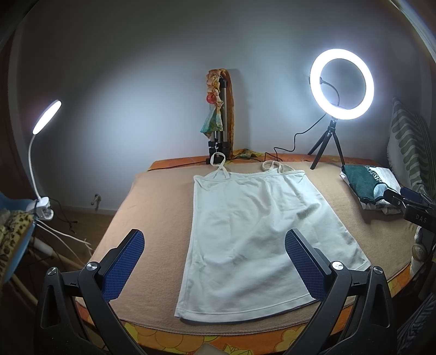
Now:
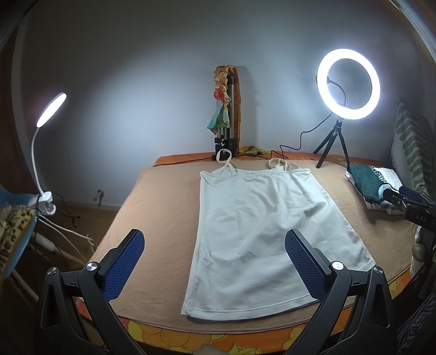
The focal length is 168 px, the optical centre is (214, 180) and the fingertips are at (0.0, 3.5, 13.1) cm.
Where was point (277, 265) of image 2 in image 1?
[268, 268]
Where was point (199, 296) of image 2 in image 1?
[191, 299]
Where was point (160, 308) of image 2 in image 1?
[155, 311]
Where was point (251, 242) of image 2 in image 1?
[243, 246]
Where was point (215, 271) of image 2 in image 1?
[208, 274]
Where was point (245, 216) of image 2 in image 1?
[238, 219]
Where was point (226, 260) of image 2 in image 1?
[218, 264]
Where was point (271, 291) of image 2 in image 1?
[262, 293]
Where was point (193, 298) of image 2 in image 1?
[186, 301]
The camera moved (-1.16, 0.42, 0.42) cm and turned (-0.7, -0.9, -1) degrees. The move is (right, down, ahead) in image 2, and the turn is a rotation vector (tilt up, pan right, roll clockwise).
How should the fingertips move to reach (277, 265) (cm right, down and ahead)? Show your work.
Match in image 1: (268, 268)
Lens distortion: too large to triangulate
Depth ≈ 23.7 cm
Right of the camera ≈ 10.3 cm
Down from the camera ≈ 14.0 cm
Offset = (right, down, depth) - fingertips = (10.3, 14.0, 23.7) - (0.0, 3.5, 13.1) = (10.3, 10.5, 10.6) cm
Between the fingers? no
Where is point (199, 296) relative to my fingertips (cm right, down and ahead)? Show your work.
Match in image 1: (191, 299)
Lens distortion: too large to triangulate
Depth ≈ 20.3 cm
Right of the camera ≈ -2.3 cm
Down from the camera ≈ 17.1 cm
Offset = (right, down, depth) - fingertips = (-2.3, 17.1, 20.3) - (0.0, 3.5, 13.1) = (-2.3, 13.6, 7.2) cm
Between the fingers? no
